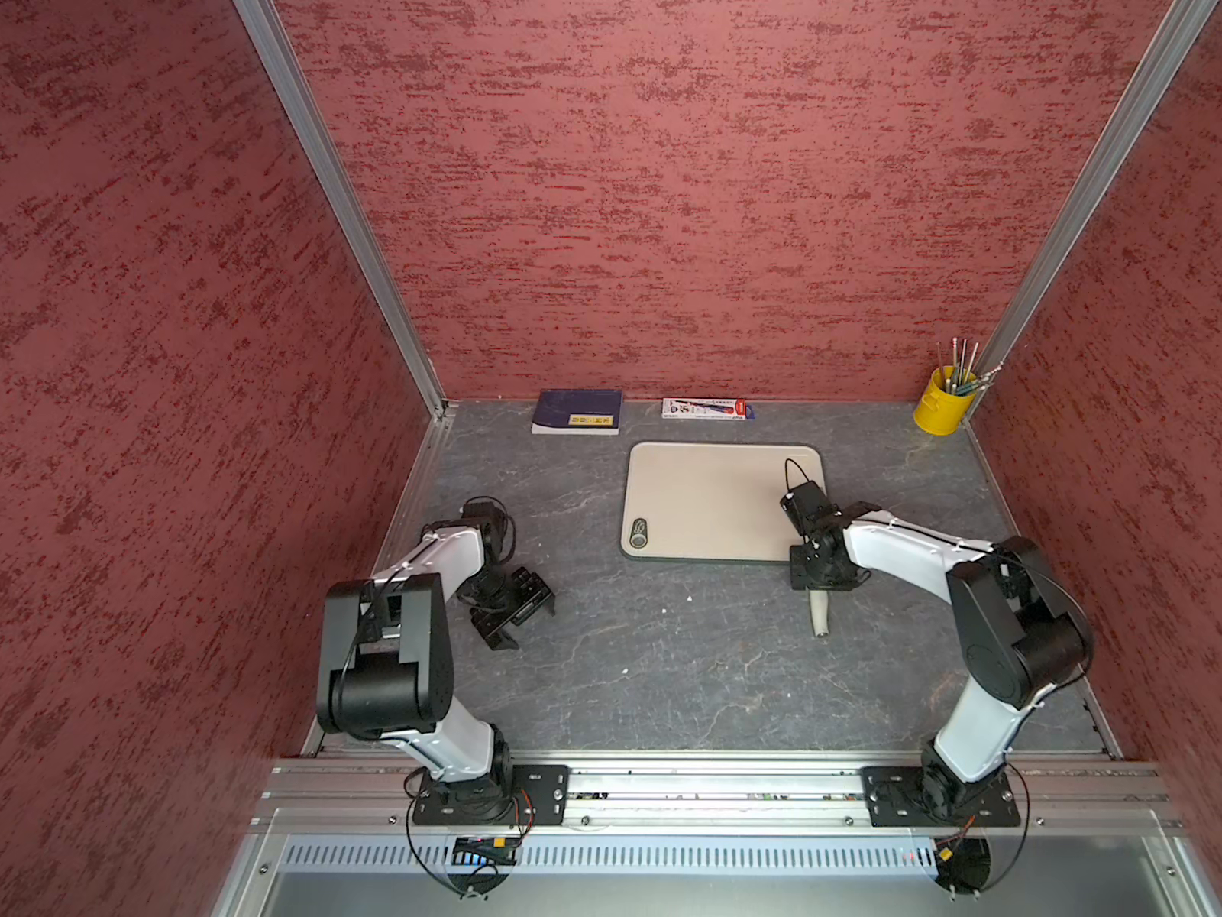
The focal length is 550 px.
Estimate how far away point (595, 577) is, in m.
0.968
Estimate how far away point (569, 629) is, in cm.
90.8
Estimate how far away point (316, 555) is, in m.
0.866
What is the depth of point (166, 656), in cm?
61.0
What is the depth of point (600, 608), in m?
0.931
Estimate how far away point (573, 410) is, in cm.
120.6
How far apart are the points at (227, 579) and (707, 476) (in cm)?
75.0
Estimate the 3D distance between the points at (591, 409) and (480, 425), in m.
0.239
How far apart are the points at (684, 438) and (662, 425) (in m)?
0.059
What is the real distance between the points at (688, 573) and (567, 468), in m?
0.337
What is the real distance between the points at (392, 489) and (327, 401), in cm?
25.9
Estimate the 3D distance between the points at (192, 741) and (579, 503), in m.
0.613
